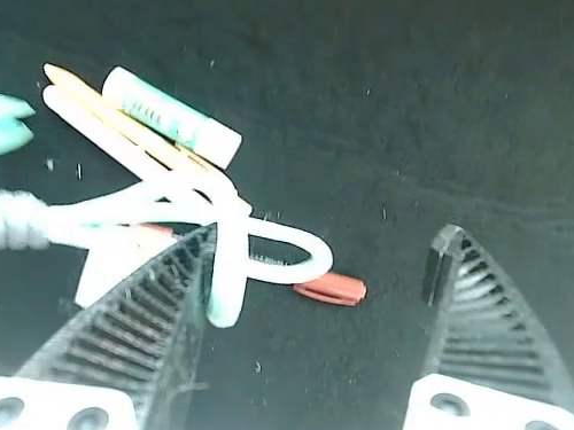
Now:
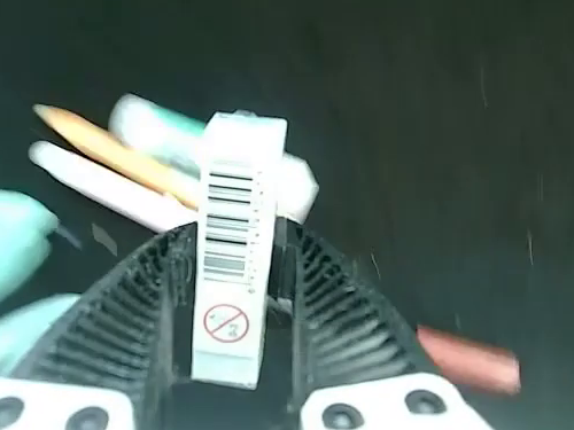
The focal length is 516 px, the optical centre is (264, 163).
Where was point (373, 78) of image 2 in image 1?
[277, 61]
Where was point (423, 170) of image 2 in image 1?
[306, 134]
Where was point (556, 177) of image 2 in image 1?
[399, 147]
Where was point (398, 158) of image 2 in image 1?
[290, 124]
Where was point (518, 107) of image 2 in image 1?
[378, 94]
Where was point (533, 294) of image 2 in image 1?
[374, 229]
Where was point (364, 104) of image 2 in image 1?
[268, 81]
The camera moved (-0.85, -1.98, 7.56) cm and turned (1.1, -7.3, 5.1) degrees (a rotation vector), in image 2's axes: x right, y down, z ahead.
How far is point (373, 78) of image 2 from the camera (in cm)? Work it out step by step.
Same point in image 1: (277, 61)
Lens distortion: small
Without the rotation = (277, 61) rotated by (-1.1, 7.3, -5.1) degrees = (334, 67)
Parallax in x = 334 − 373 = -39 px
Pixels from centre = 334 − 264 = 70 px
Depth = (focal length × move right − pixels from centre × move ahead) / parallax = (516 × (-0.85) − 70 × 7.56) / (-39) = (-438.6 − 529.2) / (-39) = -967.8 / (-39) = 24.8 cm
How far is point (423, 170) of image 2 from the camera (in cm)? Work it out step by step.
Same point in image 1: (306, 134)
Lens distortion: small
Without the rotation = (306, 134) rotated by (-1.1, 7.3, -5.1) degrees = (371, 137)
Parallax in x = 371 − 423 = -52 px
Pixels from centre = 371 − 264 = 107 px
Depth = (focal length × move right − pixels from centre × move ahead) / parallax = (516 × (-0.85) − 107 × 7.56) / (-52) = (-438.6 − 808.92) / (-52) = -1247.52 / (-52) = 24.0 cm
